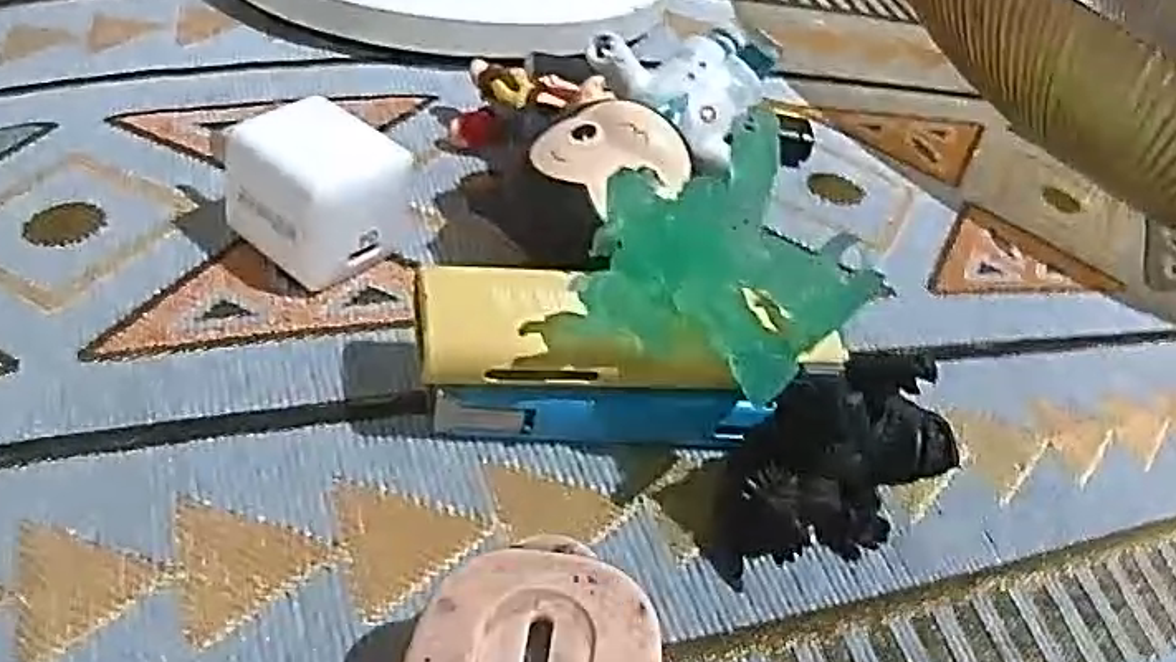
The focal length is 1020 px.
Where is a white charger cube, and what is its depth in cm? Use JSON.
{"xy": [311, 176], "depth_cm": 18.3}
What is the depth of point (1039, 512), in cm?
19.5
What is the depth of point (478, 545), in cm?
16.6
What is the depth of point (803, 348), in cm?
16.3
